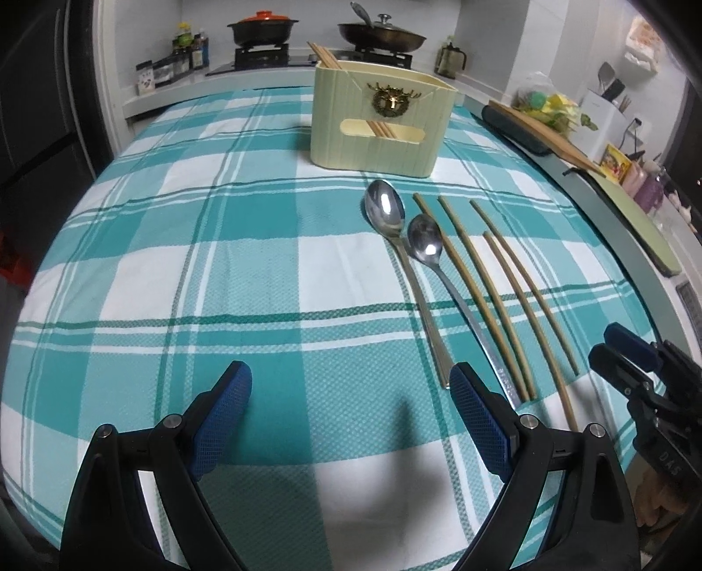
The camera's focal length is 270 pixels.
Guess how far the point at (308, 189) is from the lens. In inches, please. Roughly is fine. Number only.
11
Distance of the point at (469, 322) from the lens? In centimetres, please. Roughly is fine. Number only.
19
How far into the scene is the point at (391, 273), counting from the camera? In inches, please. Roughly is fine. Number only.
8
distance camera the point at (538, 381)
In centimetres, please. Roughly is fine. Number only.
16
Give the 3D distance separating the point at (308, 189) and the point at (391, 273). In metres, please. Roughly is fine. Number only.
0.13
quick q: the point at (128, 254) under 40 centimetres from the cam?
Yep.
